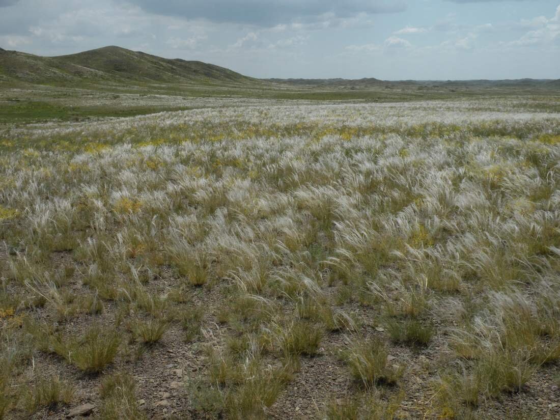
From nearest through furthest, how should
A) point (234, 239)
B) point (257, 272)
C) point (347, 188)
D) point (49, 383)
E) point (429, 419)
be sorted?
point (429, 419)
point (49, 383)
point (257, 272)
point (234, 239)
point (347, 188)

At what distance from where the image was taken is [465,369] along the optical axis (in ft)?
7.48

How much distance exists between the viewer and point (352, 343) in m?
2.64

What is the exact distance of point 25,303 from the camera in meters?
3.45

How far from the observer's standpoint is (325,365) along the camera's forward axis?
8.48 feet

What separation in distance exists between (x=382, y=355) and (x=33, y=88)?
9580 cm

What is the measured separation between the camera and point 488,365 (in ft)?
7.37

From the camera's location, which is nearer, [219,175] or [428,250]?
[428,250]

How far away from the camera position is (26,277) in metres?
3.91

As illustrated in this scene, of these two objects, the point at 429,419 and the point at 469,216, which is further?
the point at 469,216

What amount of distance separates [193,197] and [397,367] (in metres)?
4.91

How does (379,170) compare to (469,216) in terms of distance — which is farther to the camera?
(379,170)

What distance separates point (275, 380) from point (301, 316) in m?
0.77

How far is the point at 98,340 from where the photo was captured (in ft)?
9.02

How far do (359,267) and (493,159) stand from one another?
5.78 m

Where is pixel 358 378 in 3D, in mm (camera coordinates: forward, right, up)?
(2426, 544, -1163)

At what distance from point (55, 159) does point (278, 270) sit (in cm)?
1040

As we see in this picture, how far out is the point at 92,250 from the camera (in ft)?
14.5

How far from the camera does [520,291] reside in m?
3.00

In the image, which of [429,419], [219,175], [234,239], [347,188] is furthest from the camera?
[219,175]

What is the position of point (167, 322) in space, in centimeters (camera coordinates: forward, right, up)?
(316, -101, -101)

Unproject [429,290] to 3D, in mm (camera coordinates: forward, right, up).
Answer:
(3248, 1385, -750)

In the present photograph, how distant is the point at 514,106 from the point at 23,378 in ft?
154
